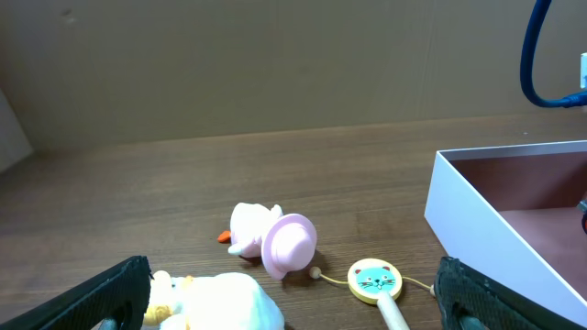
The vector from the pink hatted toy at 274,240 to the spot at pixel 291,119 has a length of 374 millimeters.
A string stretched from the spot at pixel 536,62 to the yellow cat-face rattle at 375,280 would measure 577 millimeters.
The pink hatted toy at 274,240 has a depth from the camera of 280 millimeters.
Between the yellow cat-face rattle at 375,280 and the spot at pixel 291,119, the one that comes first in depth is the yellow cat-face rattle at 375,280.
